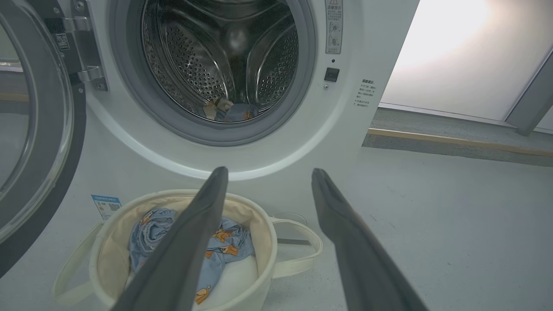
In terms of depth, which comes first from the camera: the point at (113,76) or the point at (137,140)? the point at (113,76)
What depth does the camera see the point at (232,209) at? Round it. about 48 cm
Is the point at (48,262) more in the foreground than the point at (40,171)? no
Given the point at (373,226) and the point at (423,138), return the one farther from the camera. the point at (423,138)
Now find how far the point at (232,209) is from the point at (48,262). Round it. about 48 cm
